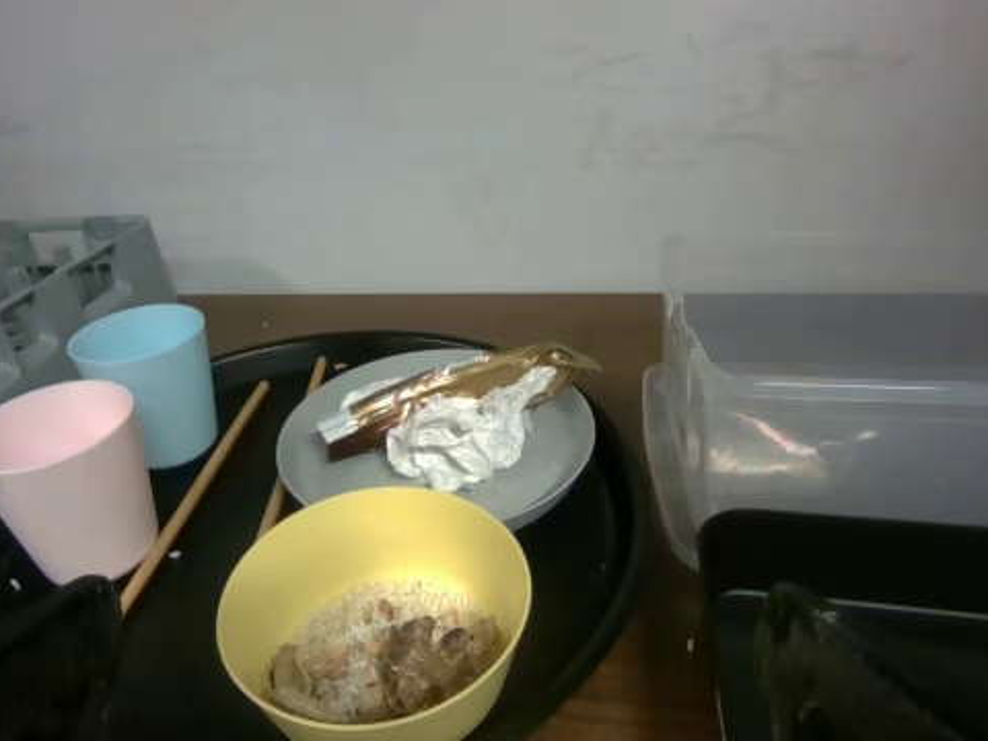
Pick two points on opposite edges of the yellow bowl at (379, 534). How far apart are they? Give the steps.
Physical span ~ 11.9 cm
Edges: (219, 614), (527, 614)
Span in pixels = 527 - 219 = 308 px
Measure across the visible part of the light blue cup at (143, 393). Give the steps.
Physical span ~ 10.2 cm
Edges: (133, 309), (152, 468)
Span in pixels = sqrt((152 - 133)**2 + (468 - 309)**2) = 160 px
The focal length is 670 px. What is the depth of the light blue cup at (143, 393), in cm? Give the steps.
Distance = focal length * physical span / span in pixels = 670 * 10.2 / 160 = 42.7 cm
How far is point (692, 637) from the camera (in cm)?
28.6
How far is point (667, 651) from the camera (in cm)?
28.0
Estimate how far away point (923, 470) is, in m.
0.27
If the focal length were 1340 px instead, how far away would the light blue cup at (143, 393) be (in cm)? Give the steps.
Distance = focal length * physical span / span in pixels = 1340 * 10.2 / 160 = 85.4 cm
